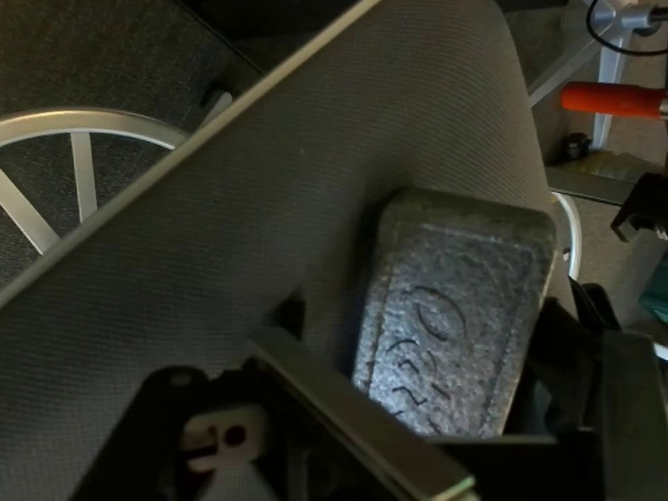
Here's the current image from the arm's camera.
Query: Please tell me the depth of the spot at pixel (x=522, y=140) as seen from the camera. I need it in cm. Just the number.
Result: 21.3
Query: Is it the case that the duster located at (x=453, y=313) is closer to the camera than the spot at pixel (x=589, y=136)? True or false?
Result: True
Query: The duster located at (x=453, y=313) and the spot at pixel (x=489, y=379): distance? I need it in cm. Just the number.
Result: 2.3
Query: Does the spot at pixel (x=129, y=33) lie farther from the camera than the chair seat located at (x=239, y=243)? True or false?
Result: True
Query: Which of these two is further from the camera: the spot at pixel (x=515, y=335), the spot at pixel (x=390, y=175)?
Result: spot at pixel (x=390, y=175)
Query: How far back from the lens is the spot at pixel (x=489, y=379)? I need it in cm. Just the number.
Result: 15.3
